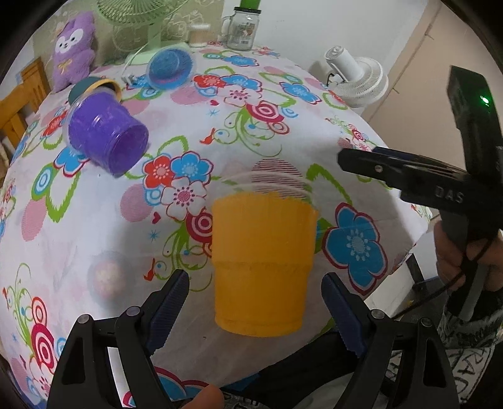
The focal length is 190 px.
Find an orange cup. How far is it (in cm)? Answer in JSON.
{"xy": [262, 266], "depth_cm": 8.6}
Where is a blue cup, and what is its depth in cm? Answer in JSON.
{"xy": [169, 67], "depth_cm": 23.4}
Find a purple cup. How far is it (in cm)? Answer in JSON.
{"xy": [106, 135], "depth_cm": 11.3}
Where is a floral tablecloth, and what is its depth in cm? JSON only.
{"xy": [220, 131], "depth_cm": 20.2}
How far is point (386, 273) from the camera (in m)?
0.168
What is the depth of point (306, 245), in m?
0.096
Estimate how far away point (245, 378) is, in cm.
10.7
